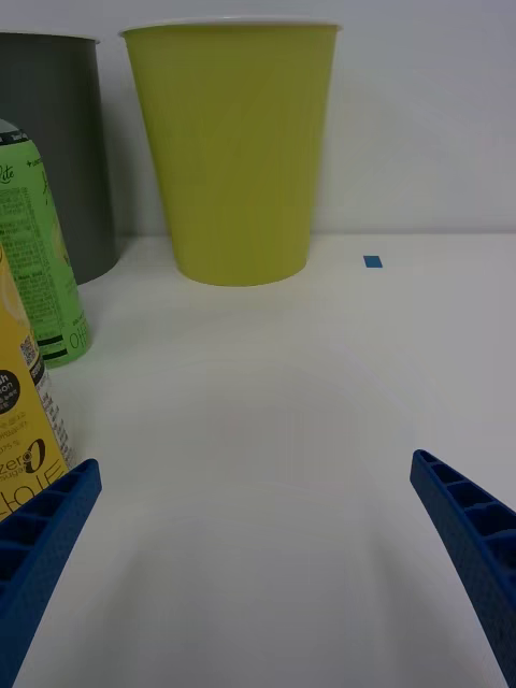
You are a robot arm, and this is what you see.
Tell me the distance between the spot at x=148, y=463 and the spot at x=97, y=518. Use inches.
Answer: About 1.6in.
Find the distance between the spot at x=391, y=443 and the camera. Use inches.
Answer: About 10.2in.
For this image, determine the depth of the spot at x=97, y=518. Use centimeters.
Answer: The camera is 21.9cm from the spot at x=97, y=518.
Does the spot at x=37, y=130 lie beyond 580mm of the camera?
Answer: nope
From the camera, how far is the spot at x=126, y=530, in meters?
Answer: 0.213m or so.
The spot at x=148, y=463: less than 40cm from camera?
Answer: yep
